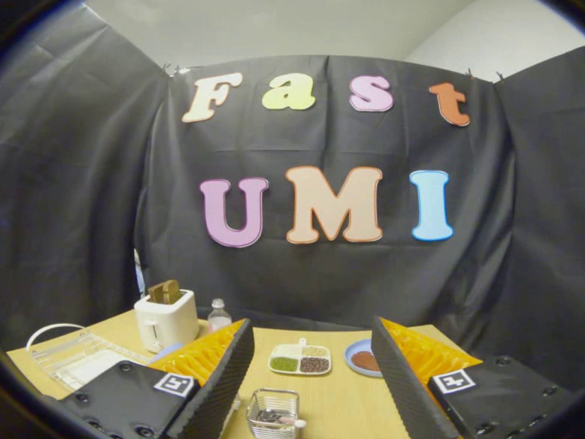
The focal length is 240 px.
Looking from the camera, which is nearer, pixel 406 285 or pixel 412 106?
pixel 406 285

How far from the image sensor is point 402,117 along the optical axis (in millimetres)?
916

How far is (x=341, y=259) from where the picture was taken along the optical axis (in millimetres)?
885

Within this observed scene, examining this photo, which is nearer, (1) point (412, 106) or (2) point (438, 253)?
(2) point (438, 253)

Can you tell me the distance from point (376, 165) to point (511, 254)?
0.754 metres

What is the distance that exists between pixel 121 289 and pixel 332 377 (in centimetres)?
97.8

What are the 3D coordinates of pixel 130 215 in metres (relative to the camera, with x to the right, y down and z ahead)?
(-0.789, -0.027, 0.996)

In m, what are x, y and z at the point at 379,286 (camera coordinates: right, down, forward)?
(0.321, 0.286, 0.844)

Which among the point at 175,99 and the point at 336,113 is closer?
the point at 336,113

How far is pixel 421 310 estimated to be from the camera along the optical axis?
77.7 cm

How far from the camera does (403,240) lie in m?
0.847

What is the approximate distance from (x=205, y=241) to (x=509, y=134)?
5.084 feet

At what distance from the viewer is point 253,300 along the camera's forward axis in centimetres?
93.8

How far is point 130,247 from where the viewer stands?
980mm

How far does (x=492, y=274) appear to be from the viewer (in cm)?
72.8

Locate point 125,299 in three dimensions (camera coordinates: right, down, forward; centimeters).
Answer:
(-79.6, 41.4, 89.1)

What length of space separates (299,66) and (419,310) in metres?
1.431

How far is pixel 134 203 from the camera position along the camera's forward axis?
102.0 centimetres

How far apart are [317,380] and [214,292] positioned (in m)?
0.643

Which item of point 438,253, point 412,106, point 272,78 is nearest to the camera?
point 438,253

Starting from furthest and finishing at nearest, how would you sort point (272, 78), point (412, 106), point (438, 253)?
point (272, 78) > point (412, 106) > point (438, 253)

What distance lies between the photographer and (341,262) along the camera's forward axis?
88.4 cm

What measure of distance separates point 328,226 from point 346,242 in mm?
98
